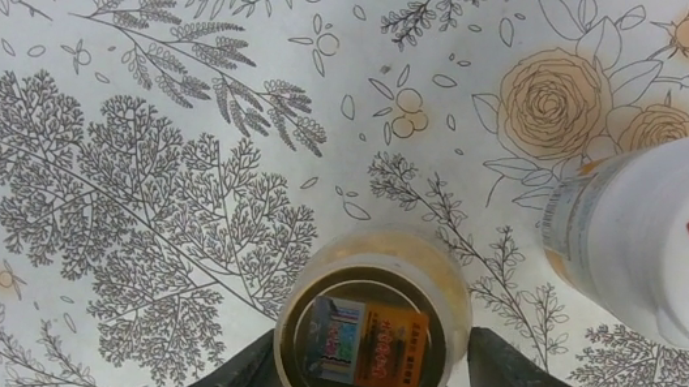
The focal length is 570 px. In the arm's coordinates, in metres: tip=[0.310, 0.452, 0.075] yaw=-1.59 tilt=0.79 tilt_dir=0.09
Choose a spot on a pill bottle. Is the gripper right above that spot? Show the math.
Pill bottle: at (371, 334)
Spot straight below the gripper: (379, 341)
Offset right in the picture ≈ 0.002 m
Offset up in the picture ≈ 0.007 m
Picture right, in the arm's axes = (cos(yaw), sin(yaw)) = (cos(-1.59), sin(-1.59)) = (-0.019, -1.000)
Picture up, in the arm's axes = (-sin(yaw), cos(yaw)) = (1.000, -0.019)
Move = offset right · picture right + offset up · picture up = 0.002 · (-0.019, -1.000) + 0.007 · (1.000, -0.019) = (0.007, -0.002) m
New position = tip + move = (0.310, 0.452) + (0.007, -0.002) = (0.317, 0.450) m
Length of the move = √(0.007² + (-0.002)²) = 0.007 m
Lined up (within 0.02 m)? 0.007 < 0.02, so yes
